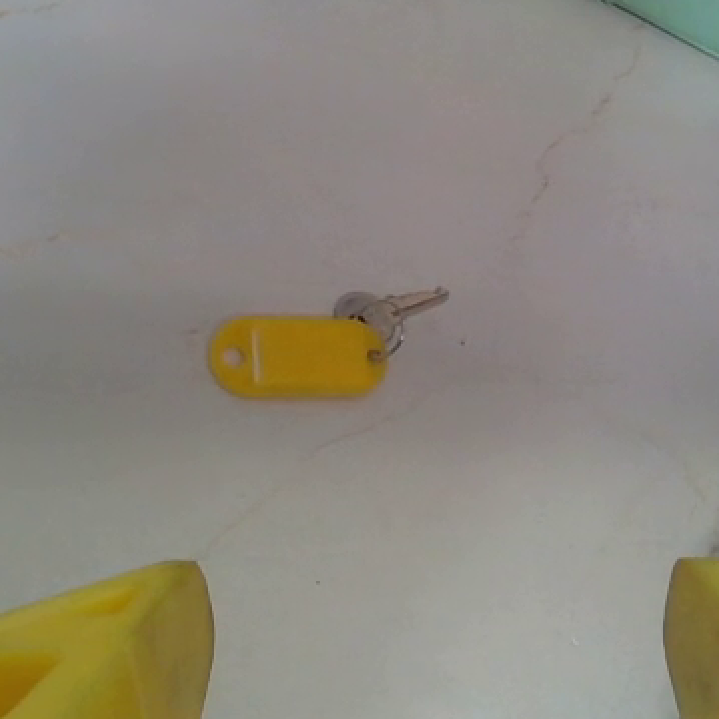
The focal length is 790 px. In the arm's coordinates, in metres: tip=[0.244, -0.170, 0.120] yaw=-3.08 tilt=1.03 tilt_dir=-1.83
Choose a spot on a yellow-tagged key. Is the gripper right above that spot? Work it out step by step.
Yellow-tagged key: pixel (261, 357)
Going straight down, the gripper lands at: (220, 666)
Gap right in the image ~ 0.001 m
Gap up in the image ~ 0.074 m
Image right, in the arm's axes = (cos(yaw), sin(yaw)) = (cos(-3.08), sin(-3.08)) = (-0.998, -0.062)
Image up, in the arm's axes = (-sin(yaw), cos(yaw)) = (0.062, -0.998)
Move = gap right * image right + gap up * image up = 0.001 * (-0.998, -0.062) + 0.074 * (0.062, -0.998) = (0.004, -0.074) m
New position = tip + move = (0.244, -0.170) + (0.004, -0.074) = (0.248, -0.244) m
Length of the move = sqrt(0.004**2 + (-0.074)**2) = 0.074 m
Lined up (within 0.02 m)? 0.074 >= 0.02, so no
